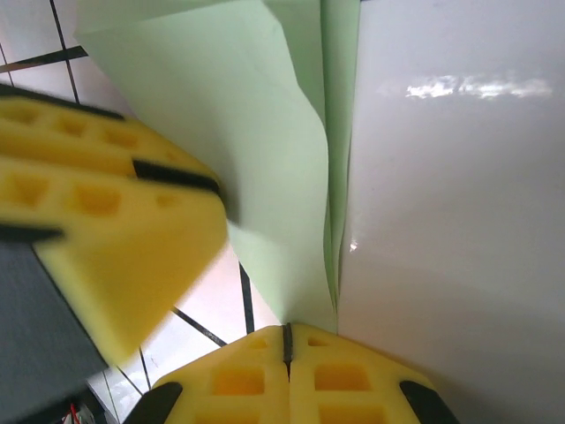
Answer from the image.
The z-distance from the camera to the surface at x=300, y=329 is 85 mm.
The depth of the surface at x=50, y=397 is 71 mm.
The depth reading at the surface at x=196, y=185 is 91 mm.
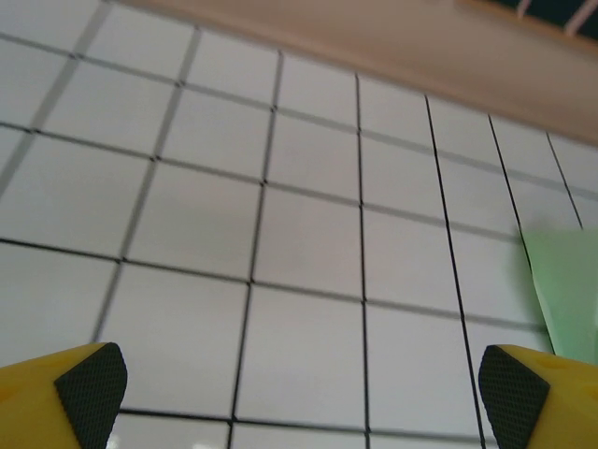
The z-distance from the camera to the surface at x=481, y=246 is 390 mm.
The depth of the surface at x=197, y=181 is 330 mm.
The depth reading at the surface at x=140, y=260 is 282 mm.
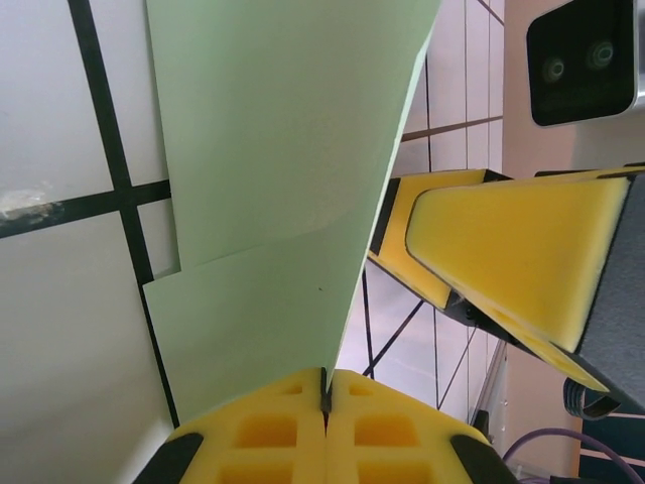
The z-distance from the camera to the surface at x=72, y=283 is 72 mm.
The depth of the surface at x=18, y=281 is 65 mm.
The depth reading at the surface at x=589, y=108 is 141 mm.
